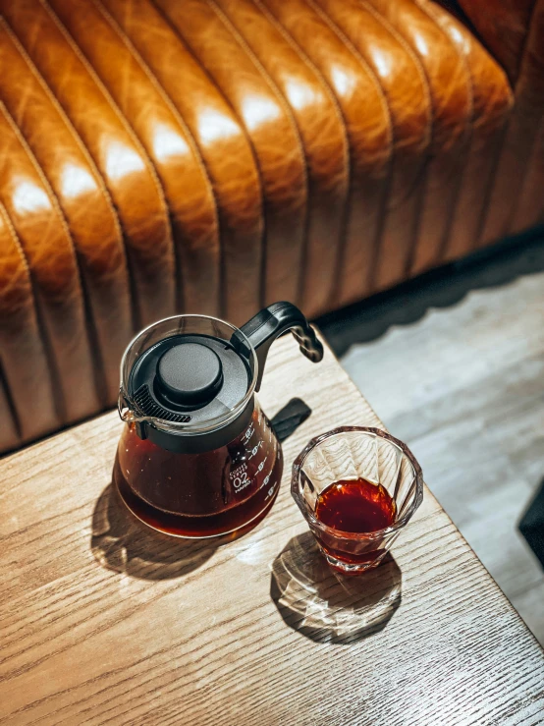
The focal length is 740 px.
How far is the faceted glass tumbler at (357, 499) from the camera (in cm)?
65.4
